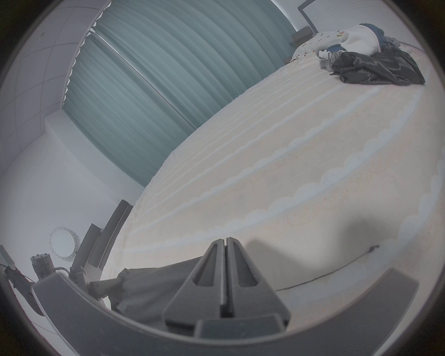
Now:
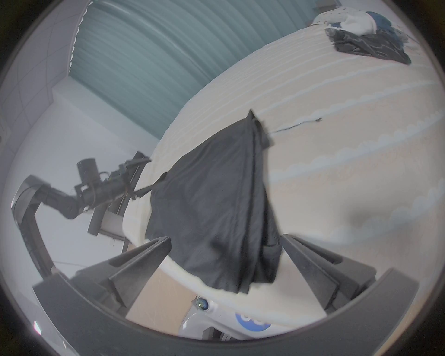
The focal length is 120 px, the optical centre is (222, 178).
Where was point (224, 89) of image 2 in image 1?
[204, 144]
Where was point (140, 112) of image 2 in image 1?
[126, 159]
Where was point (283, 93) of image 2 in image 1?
[294, 172]
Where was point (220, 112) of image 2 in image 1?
[194, 189]
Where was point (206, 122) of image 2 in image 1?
[177, 200]
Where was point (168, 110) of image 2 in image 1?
[155, 159]
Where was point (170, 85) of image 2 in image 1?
[156, 133]
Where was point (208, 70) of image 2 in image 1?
[192, 119]
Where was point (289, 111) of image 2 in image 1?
[319, 241]
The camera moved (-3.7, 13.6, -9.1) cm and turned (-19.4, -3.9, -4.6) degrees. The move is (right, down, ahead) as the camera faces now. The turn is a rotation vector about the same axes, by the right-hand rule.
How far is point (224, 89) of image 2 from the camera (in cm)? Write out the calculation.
Same point in image 1: (204, 144)
Lens distortion: too large to triangulate
Depth by eye ≈ 48.0 cm
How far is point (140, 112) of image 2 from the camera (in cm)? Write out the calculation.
Same point in image 1: (126, 159)
Lens distortion: too large to triangulate
Depth by eye ≈ 170.4 cm
